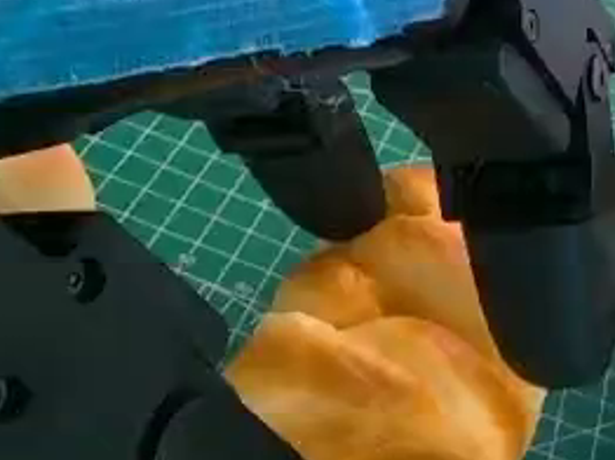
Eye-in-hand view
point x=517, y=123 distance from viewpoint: 0.12 m
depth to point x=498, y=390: 0.16 m
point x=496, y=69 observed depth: 0.11 m
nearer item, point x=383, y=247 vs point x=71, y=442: Point x=71, y=442
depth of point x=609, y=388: 0.22 m
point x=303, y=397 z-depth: 0.16 m
